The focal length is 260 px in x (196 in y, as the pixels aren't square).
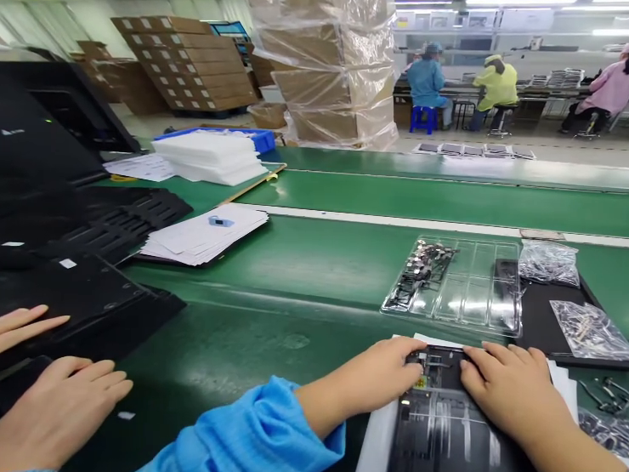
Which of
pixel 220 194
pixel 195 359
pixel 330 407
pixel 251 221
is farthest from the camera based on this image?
pixel 220 194

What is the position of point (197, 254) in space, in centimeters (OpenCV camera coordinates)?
(-22.1, 5.2, 65.3)

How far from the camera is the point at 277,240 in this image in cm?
70.9

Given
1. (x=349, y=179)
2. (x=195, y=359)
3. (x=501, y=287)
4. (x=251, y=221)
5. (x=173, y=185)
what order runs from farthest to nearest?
(x=349, y=179) > (x=173, y=185) > (x=251, y=221) > (x=195, y=359) > (x=501, y=287)

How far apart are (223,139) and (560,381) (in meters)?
1.20

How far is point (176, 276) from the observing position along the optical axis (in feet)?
2.15

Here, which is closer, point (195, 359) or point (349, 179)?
point (195, 359)

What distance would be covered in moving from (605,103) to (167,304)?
4.32 meters

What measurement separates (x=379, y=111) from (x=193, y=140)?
86.6 centimetres

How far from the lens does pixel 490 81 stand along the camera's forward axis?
9.141 feet

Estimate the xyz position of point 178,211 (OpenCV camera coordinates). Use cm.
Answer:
(-32.1, -8.1, 83.3)

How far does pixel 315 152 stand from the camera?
56.47 inches

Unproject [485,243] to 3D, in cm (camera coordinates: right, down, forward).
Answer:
(36.2, 2.3, 49.4)

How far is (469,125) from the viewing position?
3.55 meters

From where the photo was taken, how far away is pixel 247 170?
3.265 ft

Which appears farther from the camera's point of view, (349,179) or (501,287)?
(349,179)

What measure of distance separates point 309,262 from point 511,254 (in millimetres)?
436

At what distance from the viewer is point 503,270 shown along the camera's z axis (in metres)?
0.42

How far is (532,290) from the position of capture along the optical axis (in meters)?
0.37

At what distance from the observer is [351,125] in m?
1.20

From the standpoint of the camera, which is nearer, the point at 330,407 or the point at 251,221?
the point at 330,407

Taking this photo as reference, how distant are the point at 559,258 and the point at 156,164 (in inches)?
54.40

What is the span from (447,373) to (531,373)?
0.09m
